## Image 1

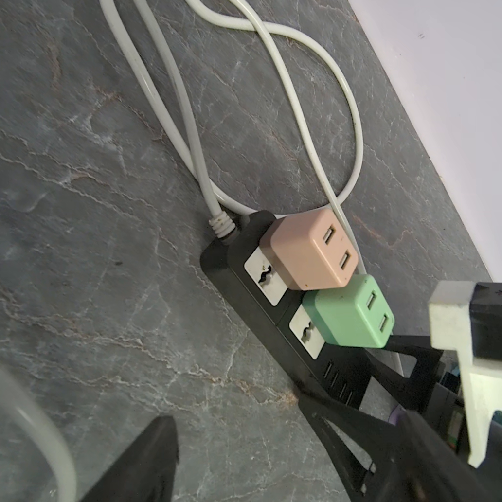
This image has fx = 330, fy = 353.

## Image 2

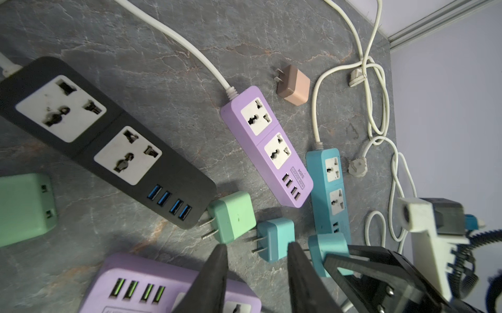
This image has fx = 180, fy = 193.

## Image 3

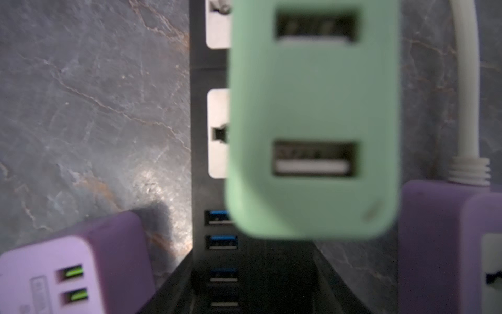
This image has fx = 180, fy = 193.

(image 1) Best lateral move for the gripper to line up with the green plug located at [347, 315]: right.
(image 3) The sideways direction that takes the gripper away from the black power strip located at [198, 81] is right.
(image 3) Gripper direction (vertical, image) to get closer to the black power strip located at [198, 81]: up.
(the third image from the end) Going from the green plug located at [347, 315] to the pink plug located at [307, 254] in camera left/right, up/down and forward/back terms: 2.6 centimetres to the left, 3.5 centimetres up and 1.6 centimetres back.
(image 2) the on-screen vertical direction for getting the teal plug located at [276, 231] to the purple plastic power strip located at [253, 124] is up
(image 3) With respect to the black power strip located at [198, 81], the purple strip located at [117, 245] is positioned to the left in the frame.
